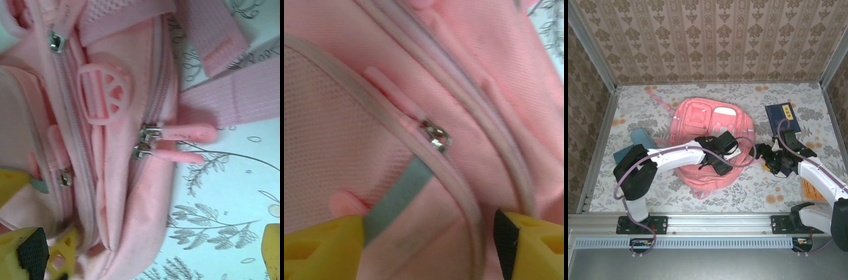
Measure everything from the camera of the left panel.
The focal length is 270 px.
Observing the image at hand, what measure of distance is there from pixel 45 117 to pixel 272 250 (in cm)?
15.5

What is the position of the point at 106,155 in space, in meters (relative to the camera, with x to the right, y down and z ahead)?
(-0.020, 0.009, 0.160)

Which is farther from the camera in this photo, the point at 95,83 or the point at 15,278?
the point at 95,83

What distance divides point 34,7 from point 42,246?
0.131 meters

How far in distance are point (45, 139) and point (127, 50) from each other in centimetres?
8.7

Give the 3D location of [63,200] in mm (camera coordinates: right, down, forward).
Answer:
(-55, 44, 195)

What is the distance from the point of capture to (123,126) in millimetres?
147

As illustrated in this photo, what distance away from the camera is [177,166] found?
0.586 ft

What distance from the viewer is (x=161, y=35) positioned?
5.17 inches

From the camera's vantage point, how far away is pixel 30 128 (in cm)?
18.2

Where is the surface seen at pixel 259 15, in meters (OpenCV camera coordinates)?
(0.056, -0.058, 0.119)

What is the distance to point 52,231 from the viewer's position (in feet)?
0.686

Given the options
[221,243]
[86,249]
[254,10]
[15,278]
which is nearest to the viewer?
[15,278]

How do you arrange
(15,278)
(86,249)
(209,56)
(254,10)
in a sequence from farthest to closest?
(86,249), (209,56), (254,10), (15,278)

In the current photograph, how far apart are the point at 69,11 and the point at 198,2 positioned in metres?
0.070

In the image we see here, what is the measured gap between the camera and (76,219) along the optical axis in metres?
0.202

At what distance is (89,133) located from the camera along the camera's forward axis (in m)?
0.166

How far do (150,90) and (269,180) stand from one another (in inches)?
3.14

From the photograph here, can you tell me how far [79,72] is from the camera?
0.149 meters

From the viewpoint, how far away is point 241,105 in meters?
0.137

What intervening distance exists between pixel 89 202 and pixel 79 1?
123 millimetres

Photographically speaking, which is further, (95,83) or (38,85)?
(38,85)

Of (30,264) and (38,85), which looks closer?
(30,264)
